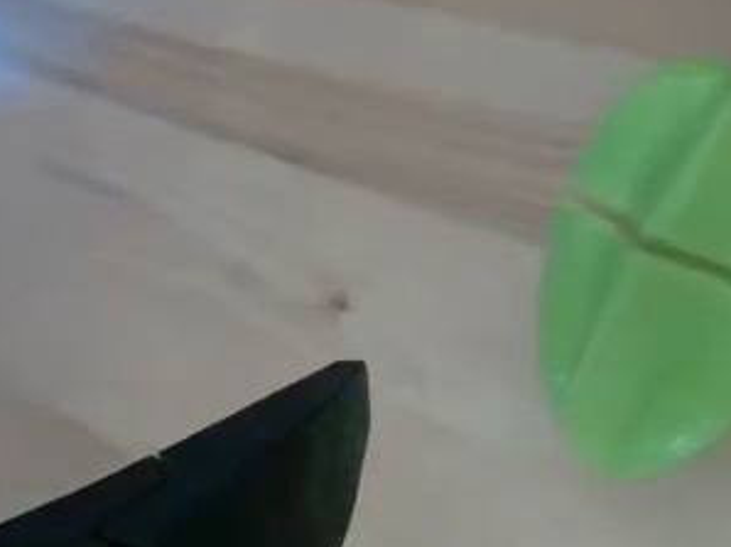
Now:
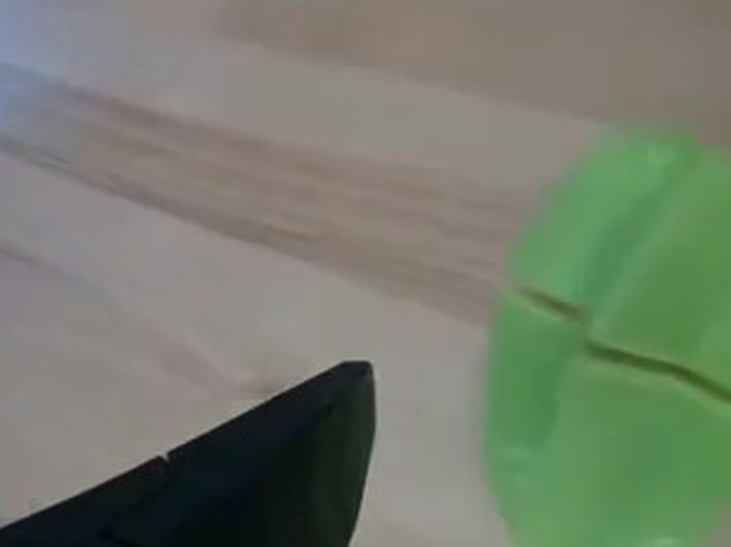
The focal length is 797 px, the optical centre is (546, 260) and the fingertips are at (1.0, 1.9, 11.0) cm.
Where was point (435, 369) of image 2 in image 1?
[490, 284]
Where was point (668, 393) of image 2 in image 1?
[708, 295]
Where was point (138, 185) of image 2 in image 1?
[209, 119]
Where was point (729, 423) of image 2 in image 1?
out of view
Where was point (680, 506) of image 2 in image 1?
[714, 393]
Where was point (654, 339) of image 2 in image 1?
[697, 247]
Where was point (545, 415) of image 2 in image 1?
[594, 318]
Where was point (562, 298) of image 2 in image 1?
[617, 208]
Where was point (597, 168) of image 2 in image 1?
[648, 88]
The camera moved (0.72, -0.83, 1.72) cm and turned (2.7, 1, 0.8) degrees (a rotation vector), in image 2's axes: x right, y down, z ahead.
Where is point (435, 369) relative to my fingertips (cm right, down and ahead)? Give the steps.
In image 1: (490, 284)
Lens distortion: small
Without the rotation = (490, 284) rotated by (-2.7, -1, -0.8) degrees = (476, 323)
Parallax in y = 323 - 369 = -46 px
Pixels from centre = 323 - 260 = 63 px
Depth = (focal length * move down - pixels from centre * move ahead) / parallax = (797 * (-0.83) - 63 * 1.72) / (-46) = (-661.51 - 108.36) / (-46) = -769.87 / (-46) = 16.7 cm
Right of the camera = (x - centre x) * depth / focal length = (435 - 546) * 16.7 / 797 = -2.3 cm
Down from the camera = (y - centre y) * depth / focal length = (369 - 260) * 16.7 / 797 = 2.3 cm
Offset = (right, down, depth) - fingertips = (-2.3, 2.3, 16.7) - (1.0, 1.9, 11.0) = (-3.3, 0.4, 5.7) cm
Would the fingertips close on that exact spot? no
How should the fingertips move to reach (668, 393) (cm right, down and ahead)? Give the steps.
In image 1: (708, 295)
Lens distortion: small
Without the rotation = (708, 295) rotated by (-2.7, -1, -0.8) degrees = (695, 330)
Parallax in y = 330 - 393 = -63 px
Pixels from centre = 330 - 260 = 70 px
Depth = (focal length * move down - pixels from centre * move ahead) / parallax = (797 * (-0.83) - 70 * 1.72) / (-63) = (-661.51 - 120.4) / (-63) = -781.91 / (-63) = 12.4 cm
Right of the camera = (x - centre x) * depth / focal length = (668 - 546) * 12.4 / 797 = 1.9 cm
Down from the camera = (y - centre y) * depth / focal length = (393 - 260) * 12.4 / 797 = 2.1 cm
Offset = (right, down, depth) - fingertips = (1.9, 2.1, 12.4) - (1.0, 1.9, 11.0) = (0.9, 0.2, 1.4) cm
Would the fingertips close on that exact spot? maybe
